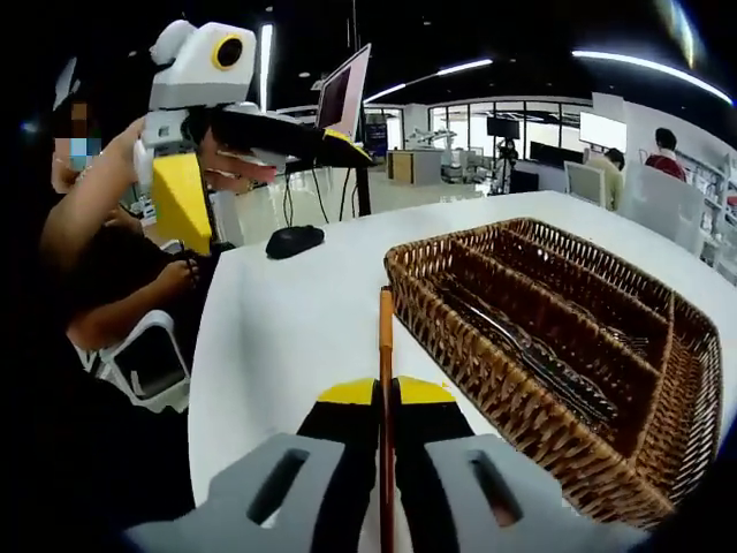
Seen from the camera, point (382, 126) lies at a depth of 5181 millimetres.
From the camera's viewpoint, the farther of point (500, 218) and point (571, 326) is point (500, 218).
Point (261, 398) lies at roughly 146 millimetres from the camera.
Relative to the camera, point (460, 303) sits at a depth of 224 millimetres.
